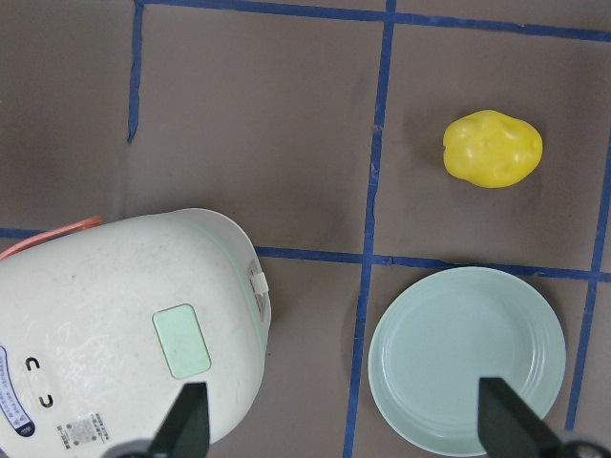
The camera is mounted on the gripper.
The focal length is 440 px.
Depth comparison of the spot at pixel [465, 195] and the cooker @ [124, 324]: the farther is the spot at pixel [465, 195].
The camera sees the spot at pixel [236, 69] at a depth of four hundred thirty-four millimetres.
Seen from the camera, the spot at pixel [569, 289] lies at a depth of four hundred fifty-nine millimetres.
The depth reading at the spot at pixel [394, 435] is four hundred seventy-six millimetres.
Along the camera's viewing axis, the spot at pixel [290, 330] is four hundred sixty-two millimetres out.
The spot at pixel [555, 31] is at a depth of four hundred thirty-one millimetres.
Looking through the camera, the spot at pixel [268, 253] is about four hundred fifty-three millimetres away.
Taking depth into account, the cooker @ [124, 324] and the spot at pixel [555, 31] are four hundred sixty-three millimetres apart.
